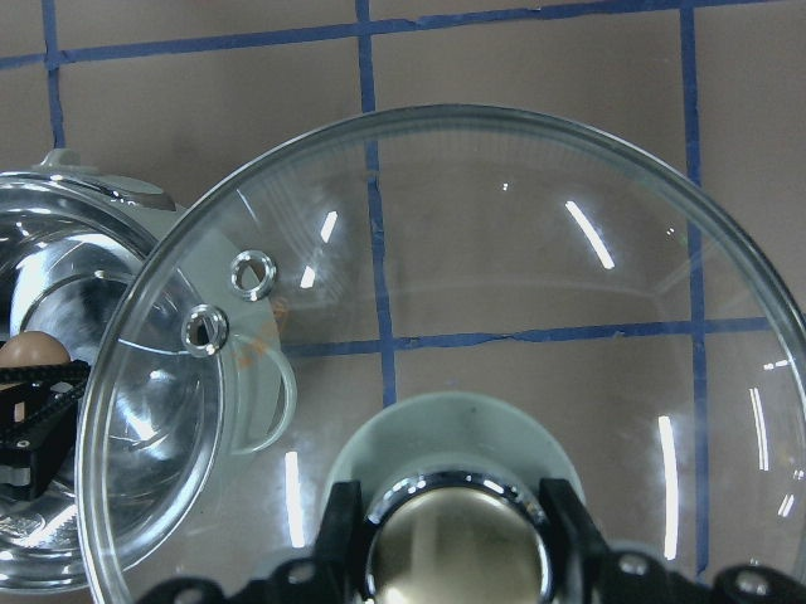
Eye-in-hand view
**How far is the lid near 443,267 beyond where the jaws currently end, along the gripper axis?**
28.9 centimeters

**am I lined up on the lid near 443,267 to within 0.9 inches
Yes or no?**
No

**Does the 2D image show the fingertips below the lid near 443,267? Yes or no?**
Yes

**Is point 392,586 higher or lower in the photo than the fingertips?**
Lower

